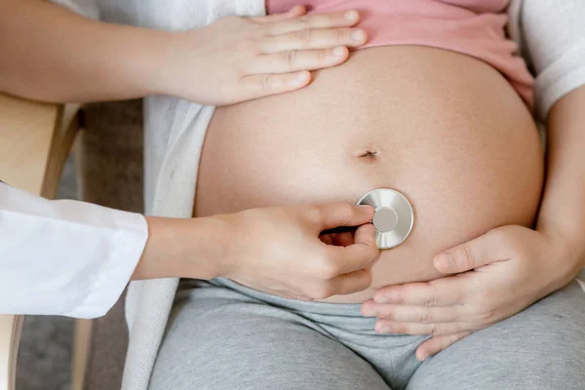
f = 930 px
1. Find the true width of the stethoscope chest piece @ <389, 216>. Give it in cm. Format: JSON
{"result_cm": 4.5}
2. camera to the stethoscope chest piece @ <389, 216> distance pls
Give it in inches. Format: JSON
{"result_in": 27.9}
